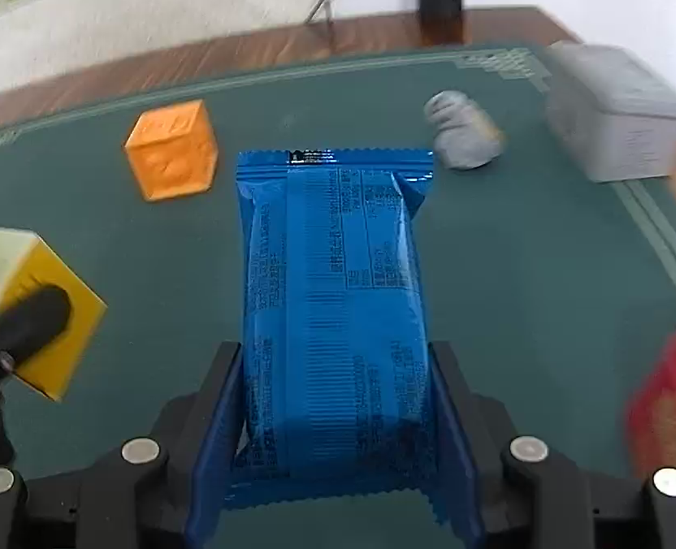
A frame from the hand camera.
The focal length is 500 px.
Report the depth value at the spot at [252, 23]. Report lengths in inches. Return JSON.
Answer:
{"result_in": 26.6}
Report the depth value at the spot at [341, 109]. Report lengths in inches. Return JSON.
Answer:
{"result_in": 17.3}
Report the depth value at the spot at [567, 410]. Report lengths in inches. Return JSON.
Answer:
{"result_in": 8.2}
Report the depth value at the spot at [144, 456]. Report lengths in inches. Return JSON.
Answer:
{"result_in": 3.0}
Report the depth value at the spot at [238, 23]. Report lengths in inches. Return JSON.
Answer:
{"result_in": 26.5}
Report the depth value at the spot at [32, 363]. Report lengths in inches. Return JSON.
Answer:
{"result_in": 5.3}
